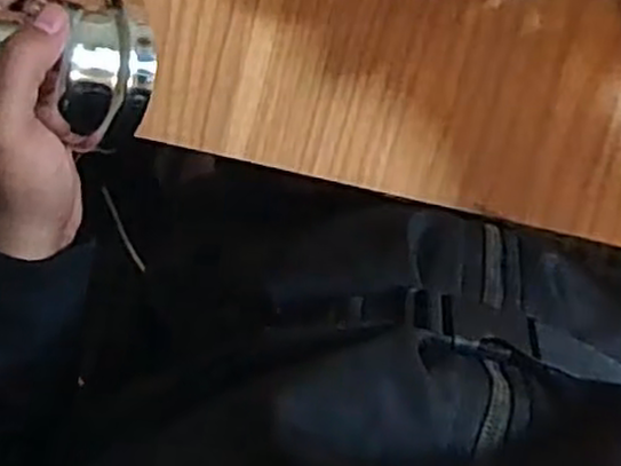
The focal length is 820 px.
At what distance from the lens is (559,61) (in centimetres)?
45.5

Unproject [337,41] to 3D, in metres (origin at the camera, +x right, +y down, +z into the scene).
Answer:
(0.014, -0.103, 0.441)

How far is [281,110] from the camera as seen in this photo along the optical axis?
44.3 centimetres

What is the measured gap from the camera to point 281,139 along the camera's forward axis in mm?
445

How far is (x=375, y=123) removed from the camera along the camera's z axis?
17.69 inches

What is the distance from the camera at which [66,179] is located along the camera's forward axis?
0.362 metres

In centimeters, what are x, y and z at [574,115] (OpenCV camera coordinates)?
(13.7, -6.4, 46.1)

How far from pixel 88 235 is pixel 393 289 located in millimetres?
152

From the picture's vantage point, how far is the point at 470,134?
1.496 ft

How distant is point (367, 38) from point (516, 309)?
160 millimetres

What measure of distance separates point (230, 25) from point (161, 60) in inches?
1.64

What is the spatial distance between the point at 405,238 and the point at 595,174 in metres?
0.129

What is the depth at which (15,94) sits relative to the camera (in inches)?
12.54

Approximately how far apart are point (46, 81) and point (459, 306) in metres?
0.201

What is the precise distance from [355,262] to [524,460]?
0.381ft

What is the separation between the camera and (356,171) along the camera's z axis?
451 mm

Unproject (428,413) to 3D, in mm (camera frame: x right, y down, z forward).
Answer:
(38, 60, 299)

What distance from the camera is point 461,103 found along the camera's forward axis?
453 mm
